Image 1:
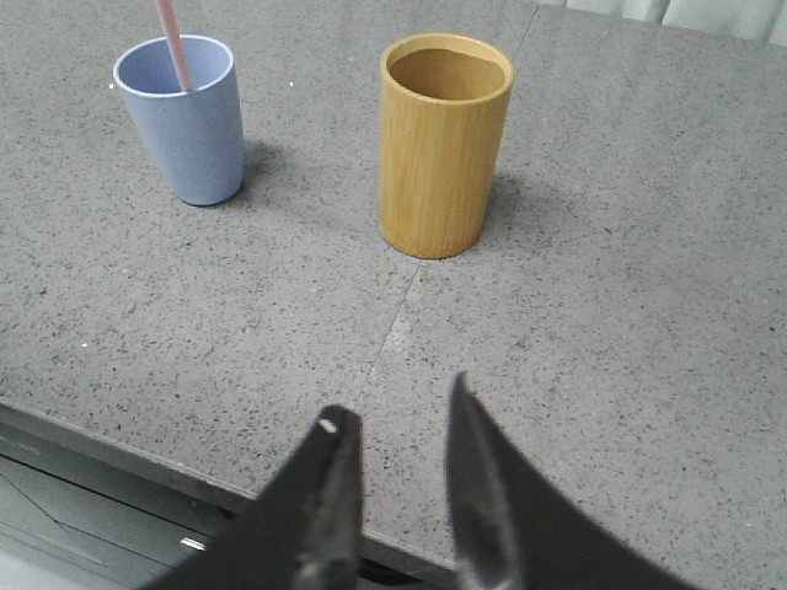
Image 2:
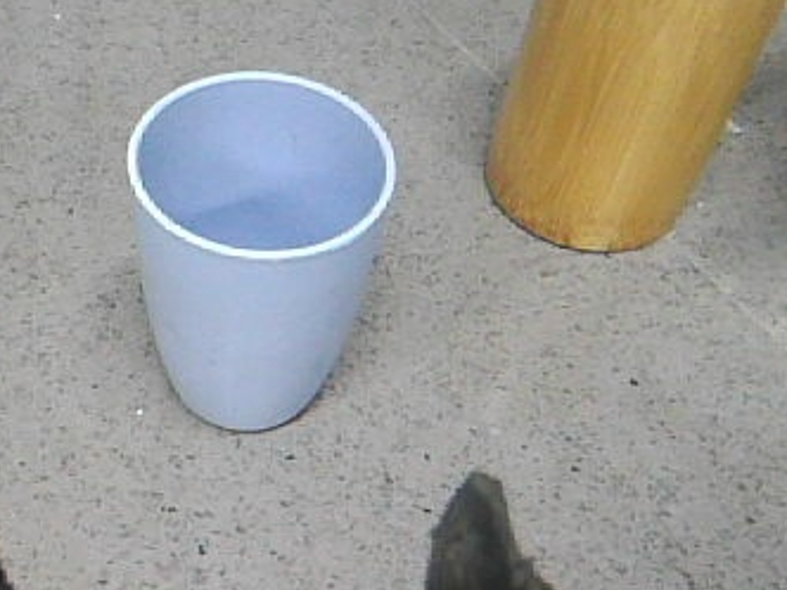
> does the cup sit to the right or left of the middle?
left
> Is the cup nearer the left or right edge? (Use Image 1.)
left
